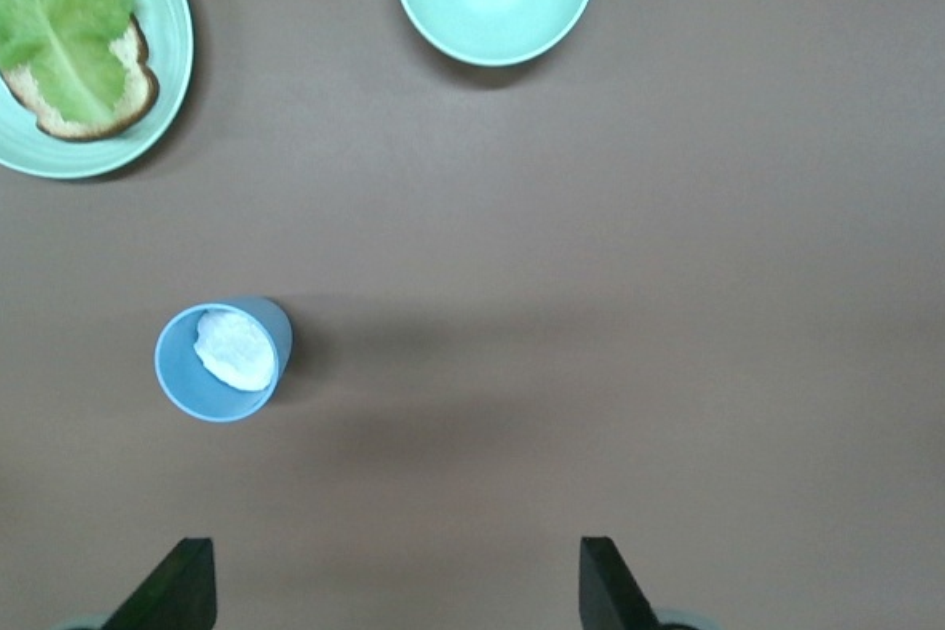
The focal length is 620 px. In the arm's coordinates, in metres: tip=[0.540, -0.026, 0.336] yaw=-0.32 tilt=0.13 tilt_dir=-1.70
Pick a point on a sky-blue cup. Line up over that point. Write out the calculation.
Sky-blue cup: at (189, 386)
Where the gripper would land: (414, 303)
Error right in the picture ≈ -0.157 m
Error up in the picture ≈ -0.038 m
Picture right, in the arm's axes = (cos(yaw), sin(yaw)) = (cos(-0.32), sin(-0.32)) = (0.949, -0.315)
Picture up, in the arm's axes = (-sin(yaw), cos(yaw)) = (0.315, 0.949)
Move = error right × picture right + error up × picture up = -0.157 × (0.949, -0.315) + (-0.038) × (0.315, 0.949) = (-0.161, 0.013) m
New position = tip + move = (0.540, -0.026) + (-0.161, 0.013) = (0.379, -0.013) m
Distance to move = √((-0.161)² + 0.013²) = 0.162 m
Already lined up (within 0.02 m)? 0.162 ≥ 0.02, so no
